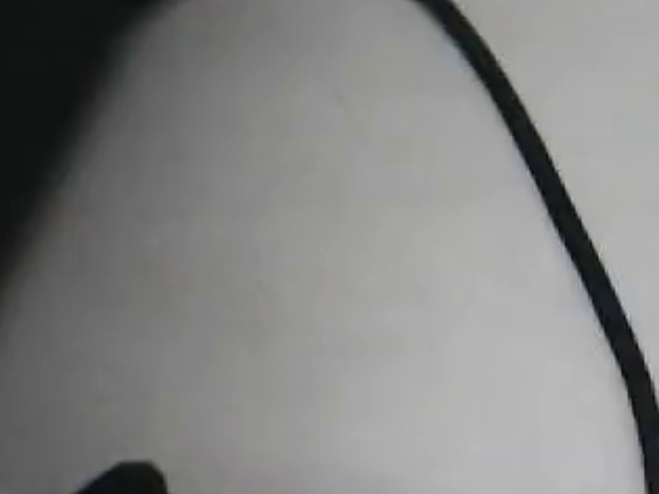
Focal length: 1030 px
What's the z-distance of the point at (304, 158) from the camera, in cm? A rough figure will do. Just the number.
31
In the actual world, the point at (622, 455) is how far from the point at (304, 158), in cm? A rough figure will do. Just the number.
13
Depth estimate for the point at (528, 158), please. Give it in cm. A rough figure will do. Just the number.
29
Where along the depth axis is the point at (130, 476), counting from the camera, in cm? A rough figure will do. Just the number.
11
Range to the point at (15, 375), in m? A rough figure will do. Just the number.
0.33
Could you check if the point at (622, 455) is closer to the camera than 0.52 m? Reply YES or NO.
YES
